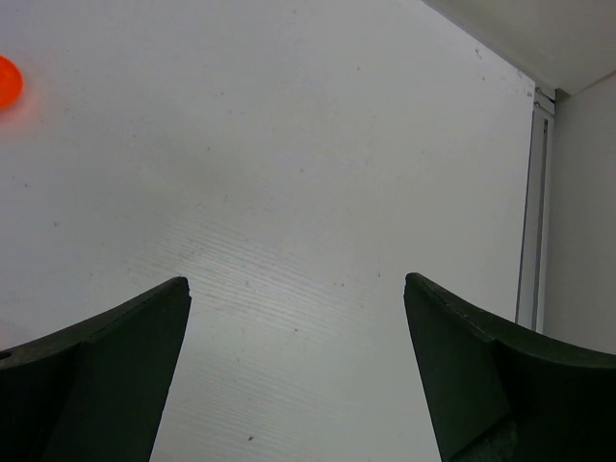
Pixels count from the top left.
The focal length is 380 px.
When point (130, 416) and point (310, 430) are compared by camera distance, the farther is point (310, 430).
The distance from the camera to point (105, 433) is 88 mm.
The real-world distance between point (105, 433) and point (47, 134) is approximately 275 mm.
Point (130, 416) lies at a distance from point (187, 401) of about 193 mm.
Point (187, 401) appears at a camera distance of 273 mm.
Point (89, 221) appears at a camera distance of 280 mm.
